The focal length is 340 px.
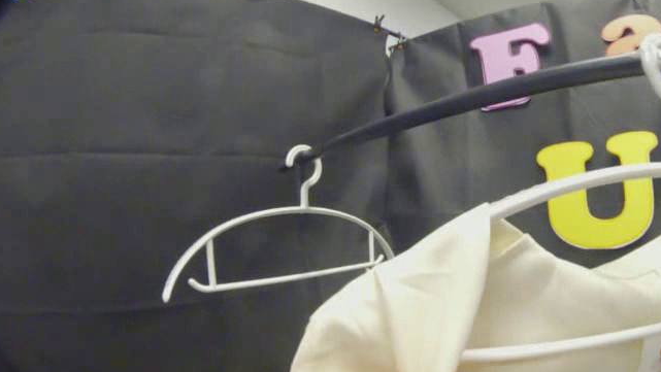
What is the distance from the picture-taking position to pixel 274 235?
2.949 feet

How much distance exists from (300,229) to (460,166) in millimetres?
534

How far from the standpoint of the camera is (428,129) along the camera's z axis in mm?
1083

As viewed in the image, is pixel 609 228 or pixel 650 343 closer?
pixel 650 343

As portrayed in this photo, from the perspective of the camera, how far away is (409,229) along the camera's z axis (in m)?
1.03

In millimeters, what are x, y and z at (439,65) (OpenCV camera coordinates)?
(389, -540, 1147)

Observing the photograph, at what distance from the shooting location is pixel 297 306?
0.88 meters

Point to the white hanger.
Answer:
(622,172)

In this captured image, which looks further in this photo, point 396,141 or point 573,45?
point 396,141

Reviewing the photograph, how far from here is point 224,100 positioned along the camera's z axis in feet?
3.02

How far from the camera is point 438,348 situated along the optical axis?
102 millimetres

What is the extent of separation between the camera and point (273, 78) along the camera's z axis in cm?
103.5

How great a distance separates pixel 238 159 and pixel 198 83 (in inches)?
11.65

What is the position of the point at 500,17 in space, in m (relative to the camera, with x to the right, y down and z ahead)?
(0.579, -0.759, 0.979)

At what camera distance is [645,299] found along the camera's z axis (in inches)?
4.50

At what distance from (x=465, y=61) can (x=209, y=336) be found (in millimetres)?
1296

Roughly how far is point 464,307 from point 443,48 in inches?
51.31

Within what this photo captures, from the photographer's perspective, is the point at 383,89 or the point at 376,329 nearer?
the point at 376,329
